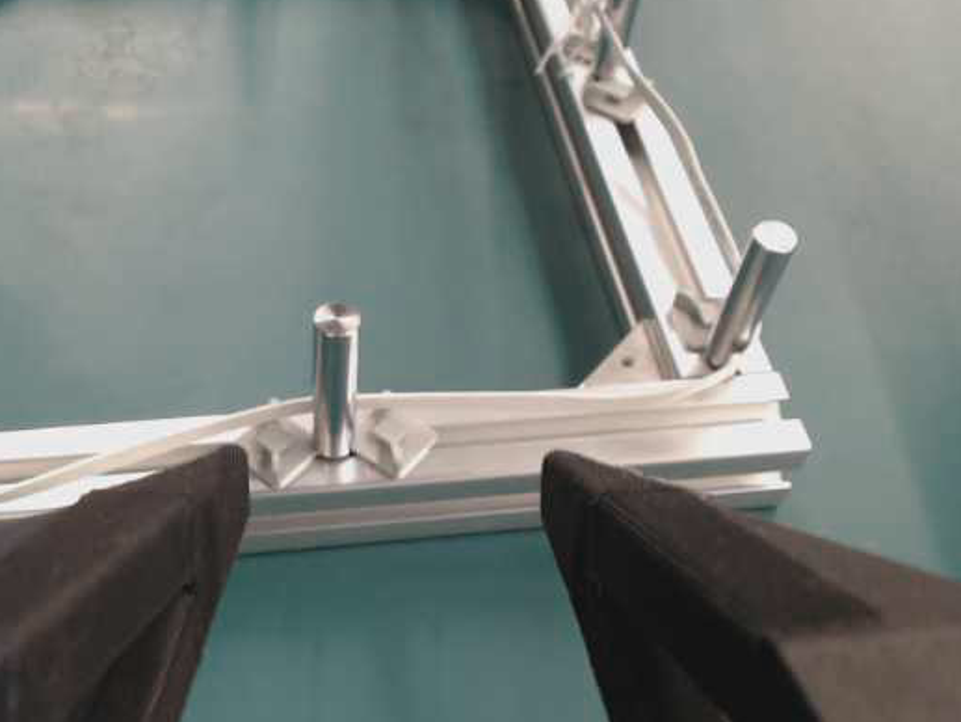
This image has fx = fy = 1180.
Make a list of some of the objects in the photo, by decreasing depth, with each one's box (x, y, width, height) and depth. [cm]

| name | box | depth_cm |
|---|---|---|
| white cable | [591, 2, 151, 273] | 44.9 |
| metal peg | [706, 221, 91, 147] | 31.8 |
| metal peg | [312, 303, 49, 157] | 29.5 |

